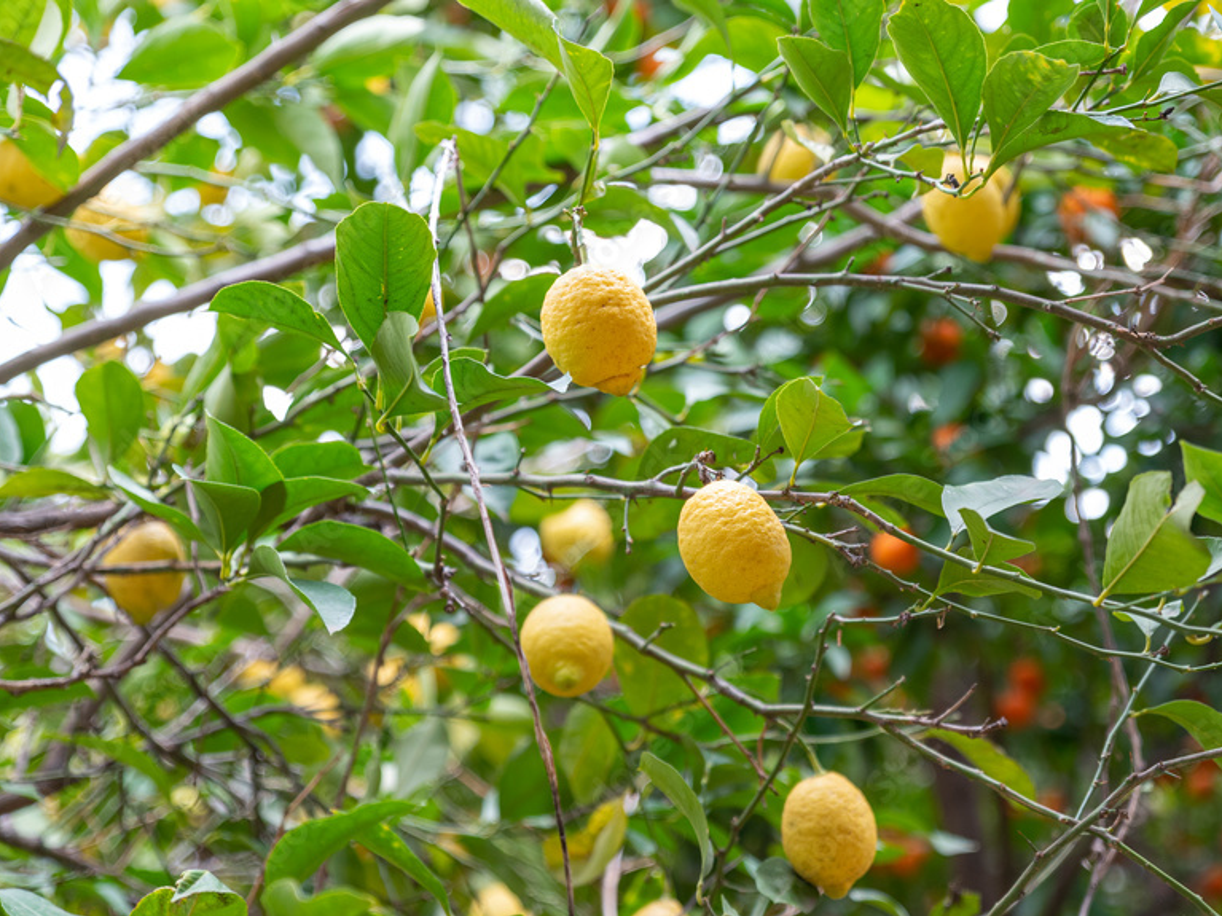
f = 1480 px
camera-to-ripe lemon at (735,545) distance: 0.867m
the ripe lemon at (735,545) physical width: 0.060m
